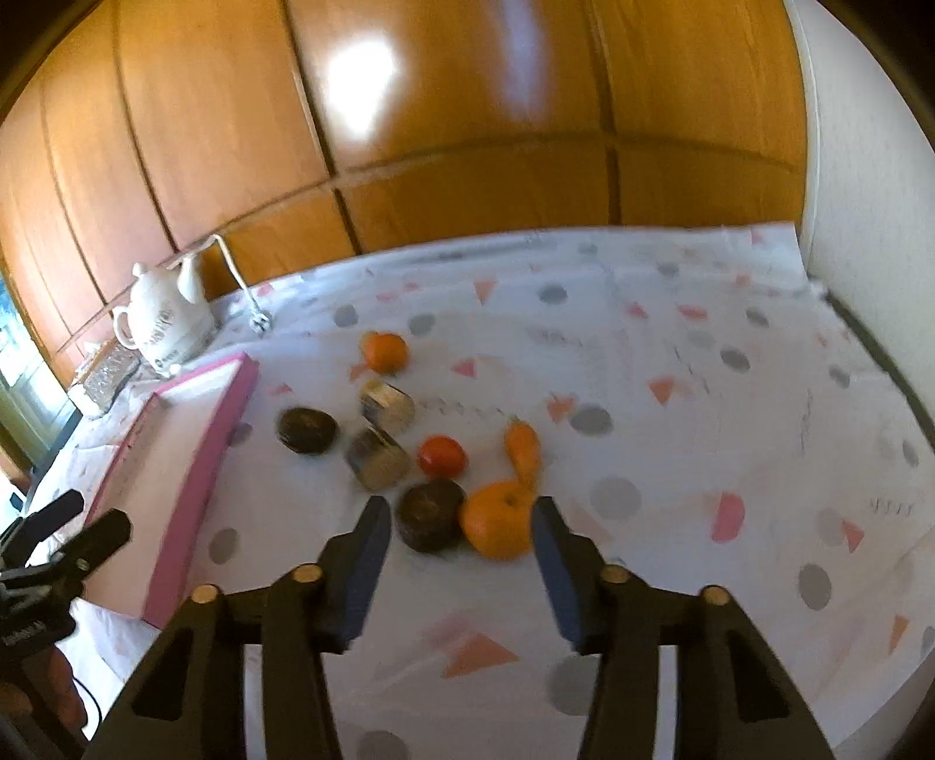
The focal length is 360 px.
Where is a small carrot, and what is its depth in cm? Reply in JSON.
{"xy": [525, 448], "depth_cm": 21.6}
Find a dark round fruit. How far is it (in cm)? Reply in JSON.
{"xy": [430, 515], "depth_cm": 18.4}
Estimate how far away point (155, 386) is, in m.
0.444
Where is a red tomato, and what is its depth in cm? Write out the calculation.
Position in the image: (442, 456)
Opposite edges: (417, 457), (467, 457)
Size in the image = 467 - 417 = 50 px
Actual size ≈ 3.1 cm
Depth = focal length · actual size / size in the image = 360 · 3.1 / 50 = 22.3 cm
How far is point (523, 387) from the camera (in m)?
0.276
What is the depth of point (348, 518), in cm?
21.4
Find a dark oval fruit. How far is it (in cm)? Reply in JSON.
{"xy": [307, 431], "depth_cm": 24.8}
